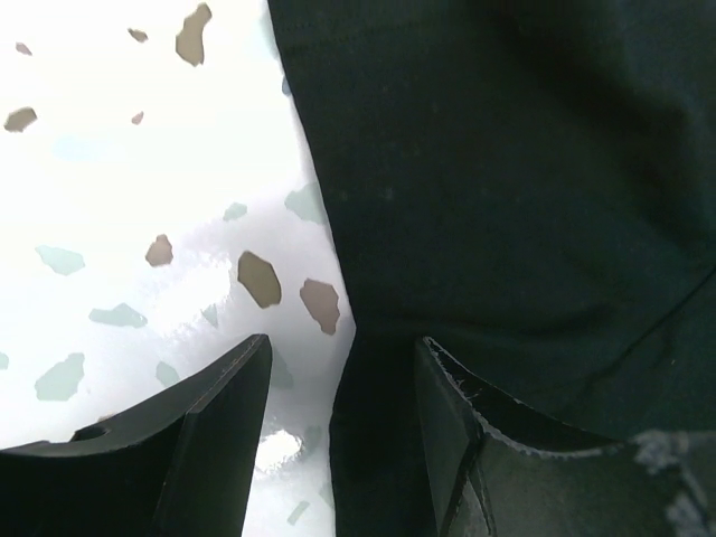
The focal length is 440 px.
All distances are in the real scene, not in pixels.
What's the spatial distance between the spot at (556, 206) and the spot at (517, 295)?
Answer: approximately 3.5 cm
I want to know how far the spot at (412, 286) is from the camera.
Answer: approximately 15.4 cm
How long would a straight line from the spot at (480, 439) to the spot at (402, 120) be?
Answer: approximately 10.9 cm
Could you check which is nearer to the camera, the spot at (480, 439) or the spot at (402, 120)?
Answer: the spot at (480, 439)
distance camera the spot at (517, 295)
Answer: approximately 15.8 cm
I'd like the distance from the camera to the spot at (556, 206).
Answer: approximately 15.4 cm
